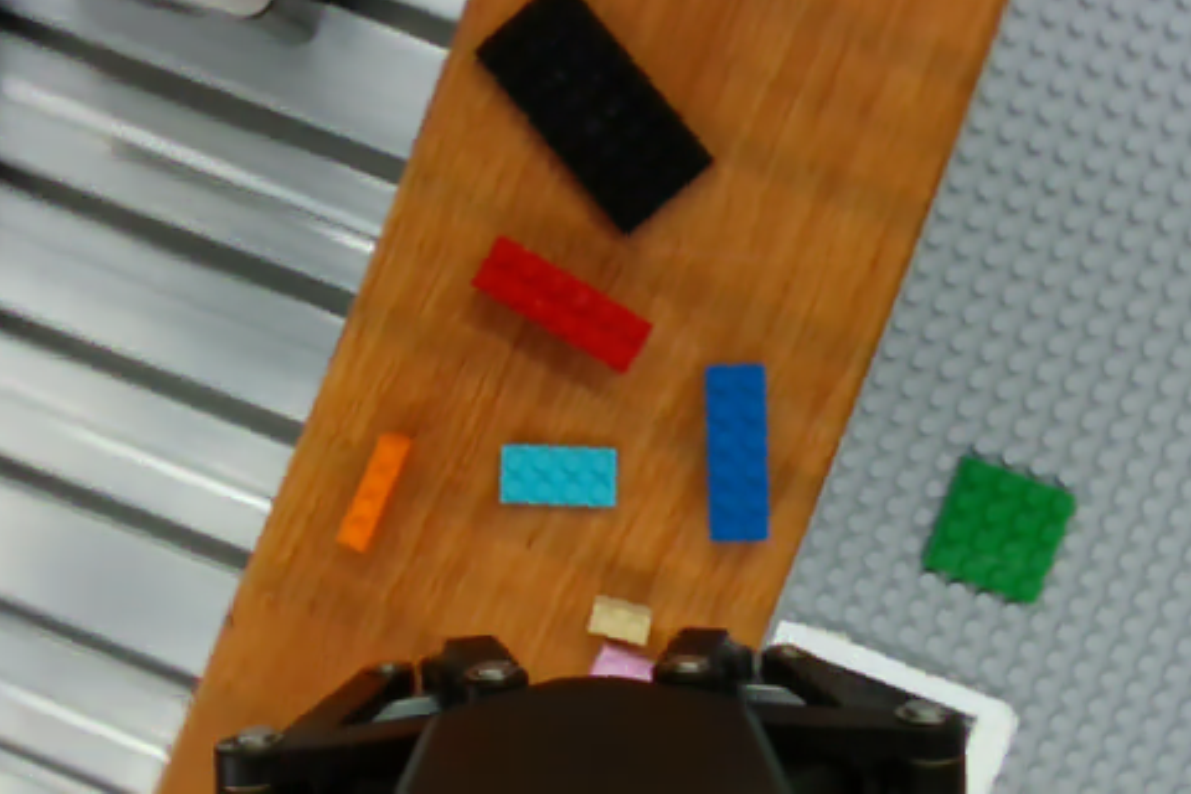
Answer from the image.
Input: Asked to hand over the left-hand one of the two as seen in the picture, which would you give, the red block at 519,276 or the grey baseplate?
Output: The red block
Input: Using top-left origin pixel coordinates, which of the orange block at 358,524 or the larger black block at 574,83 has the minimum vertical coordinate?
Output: The larger black block
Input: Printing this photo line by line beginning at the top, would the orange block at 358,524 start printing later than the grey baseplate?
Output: Yes
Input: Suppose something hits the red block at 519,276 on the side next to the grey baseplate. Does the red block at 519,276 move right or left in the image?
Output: Left
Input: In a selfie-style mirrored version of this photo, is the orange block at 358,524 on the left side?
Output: No
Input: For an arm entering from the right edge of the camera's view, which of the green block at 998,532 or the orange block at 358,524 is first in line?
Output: The green block
